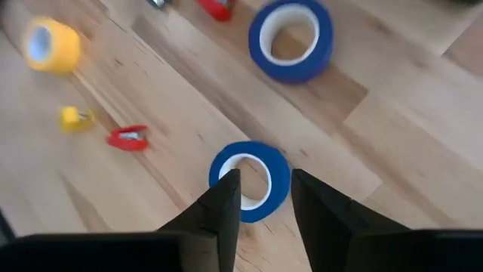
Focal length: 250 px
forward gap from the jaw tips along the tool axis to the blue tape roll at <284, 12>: 10 centimetres
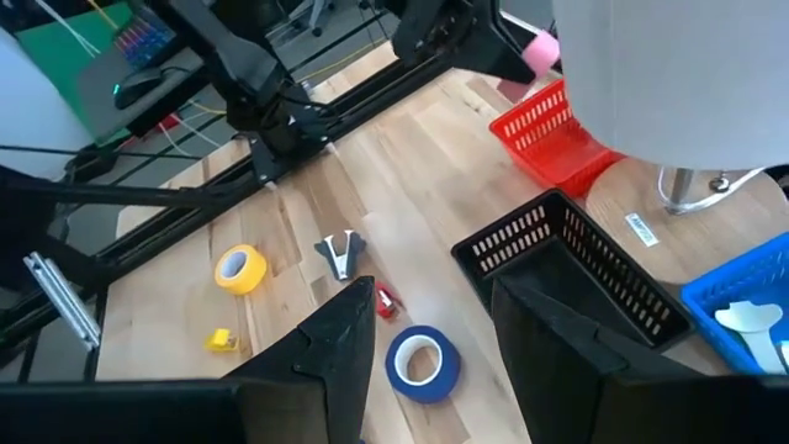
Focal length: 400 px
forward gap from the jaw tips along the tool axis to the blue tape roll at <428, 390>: 16 centimetres
